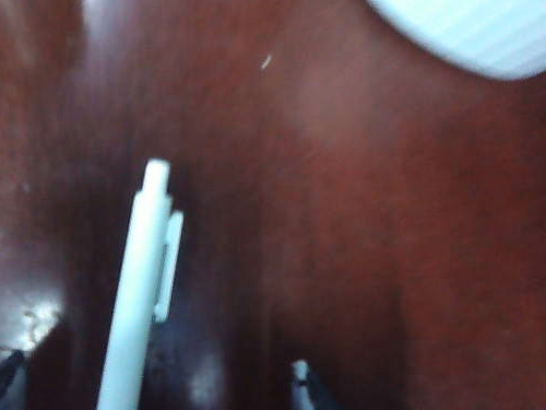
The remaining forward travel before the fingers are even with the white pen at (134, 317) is 0.02 meters.
